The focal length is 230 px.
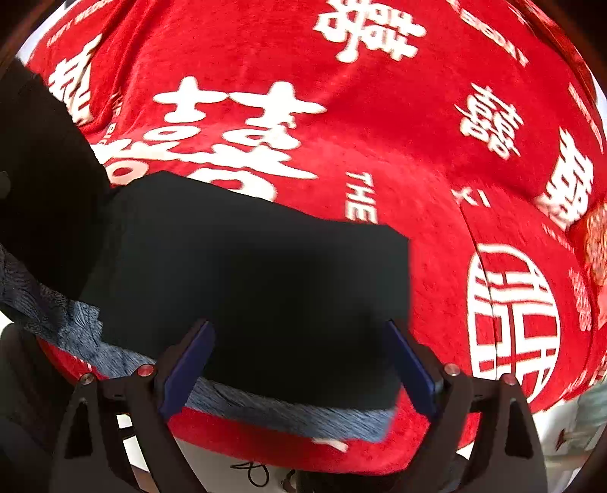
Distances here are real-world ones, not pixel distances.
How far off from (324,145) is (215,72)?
10.24 inches

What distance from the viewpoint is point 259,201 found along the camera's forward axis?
222 millimetres

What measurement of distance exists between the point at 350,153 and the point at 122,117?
54.6 cm

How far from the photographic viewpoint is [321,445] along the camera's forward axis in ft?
0.48

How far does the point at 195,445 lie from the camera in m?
0.13

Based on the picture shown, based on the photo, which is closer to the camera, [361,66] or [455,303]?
[455,303]

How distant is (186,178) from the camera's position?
0.735ft

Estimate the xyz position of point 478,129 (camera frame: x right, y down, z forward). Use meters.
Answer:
(0.379, -0.270, 0.326)

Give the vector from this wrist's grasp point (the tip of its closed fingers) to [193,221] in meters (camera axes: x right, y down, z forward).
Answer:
(-0.097, -0.070, 0.069)

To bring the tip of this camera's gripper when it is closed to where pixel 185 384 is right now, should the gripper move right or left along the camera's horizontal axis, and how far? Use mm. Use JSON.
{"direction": "left", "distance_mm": 46}

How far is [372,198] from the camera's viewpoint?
0.28 m

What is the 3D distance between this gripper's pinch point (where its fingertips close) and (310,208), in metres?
0.15

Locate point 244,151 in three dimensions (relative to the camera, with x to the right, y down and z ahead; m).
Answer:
(-0.077, -0.152, 0.305)

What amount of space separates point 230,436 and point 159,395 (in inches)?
4.92

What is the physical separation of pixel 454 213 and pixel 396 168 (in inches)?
4.82

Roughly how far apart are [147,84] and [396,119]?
1.735 ft

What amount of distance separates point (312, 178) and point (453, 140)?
343 millimetres

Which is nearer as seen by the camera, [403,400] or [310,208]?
[403,400]

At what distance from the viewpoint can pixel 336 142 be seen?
1.168ft

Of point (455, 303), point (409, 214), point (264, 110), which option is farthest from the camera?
point (264, 110)

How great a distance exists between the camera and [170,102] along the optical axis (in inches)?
13.94

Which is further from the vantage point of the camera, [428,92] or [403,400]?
[428,92]

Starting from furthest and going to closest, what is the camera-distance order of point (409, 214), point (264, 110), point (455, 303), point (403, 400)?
point (264, 110) → point (409, 214) → point (455, 303) → point (403, 400)

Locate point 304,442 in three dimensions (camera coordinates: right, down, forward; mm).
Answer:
(5, 149, 146)

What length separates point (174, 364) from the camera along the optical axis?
0.240 feet

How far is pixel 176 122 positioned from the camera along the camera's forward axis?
0.37 metres

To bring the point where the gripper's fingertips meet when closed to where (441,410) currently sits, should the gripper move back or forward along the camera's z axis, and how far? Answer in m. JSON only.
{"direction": "back", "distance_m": 0.078}
